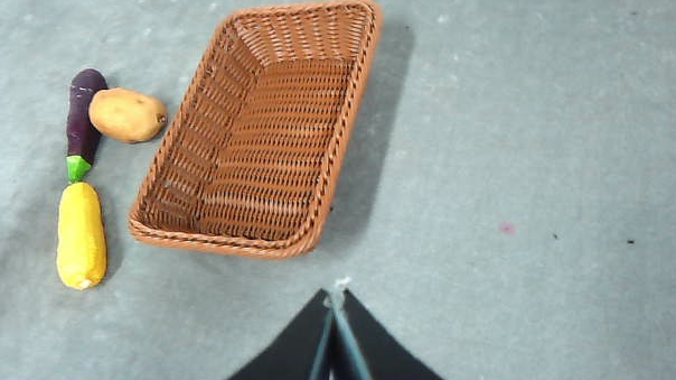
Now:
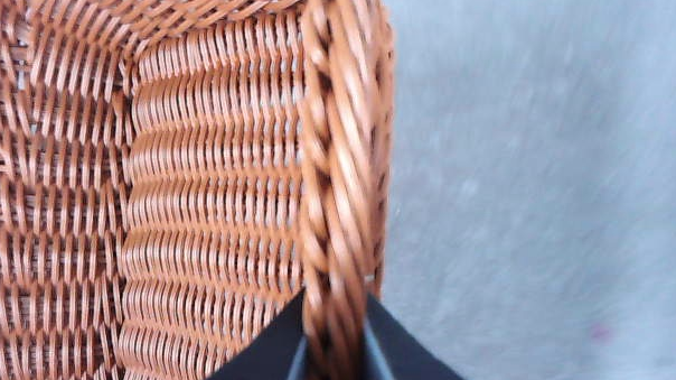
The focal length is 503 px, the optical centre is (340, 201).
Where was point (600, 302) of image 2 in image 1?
[502, 208]
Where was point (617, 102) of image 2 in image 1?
[493, 81]
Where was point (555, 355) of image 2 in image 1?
[476, 251]
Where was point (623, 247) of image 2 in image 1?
[513, 169]
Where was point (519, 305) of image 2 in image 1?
[445, 223]
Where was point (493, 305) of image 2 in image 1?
[426, 227]
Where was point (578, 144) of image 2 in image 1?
[470, 111]
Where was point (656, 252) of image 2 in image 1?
[536, 167]
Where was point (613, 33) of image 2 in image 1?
[484, 40]
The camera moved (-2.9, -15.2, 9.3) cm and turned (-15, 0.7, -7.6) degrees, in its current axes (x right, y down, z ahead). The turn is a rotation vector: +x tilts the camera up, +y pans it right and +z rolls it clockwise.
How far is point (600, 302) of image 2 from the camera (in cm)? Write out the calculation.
In image 1: (502, 208)
Lens distortion: small
Without the rotation = (502, 208) rotated by (15, -0.7, 7.6) degrees = (506, 96)
Parallax in y = 96 − 302 = -206 px
Pixels from centre = 96 − 201 = -105 px
Depth = (focal length × move down − pixels from centre × move ahead) / parallax = (503 × (-15.2) − (-105) × 9.3) / (-206) = (-7645.6 − (-976.5)) / (-206) = -6669.1 / (-206) = 32.4 cm
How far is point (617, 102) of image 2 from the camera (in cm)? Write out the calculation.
In image 1: (493, 81)
Lens distortion: small
Without the rotation = (493, 81) rotated by (15, -0.7, 7.6) degrees = (526, -46)
Parallax in y = -46 − 102 = -148 px
Pixels from centre = -46 − 201 = -247 px
Depth = (focal length × move down − pixels from centre × move ahead) / parallax = (503 × (-15.2) − (-247) × 9.3) / (-148) = (-7645.6 − (-2297.1)) / (-148) = -5348.5 / (-148) = 36.1 cm
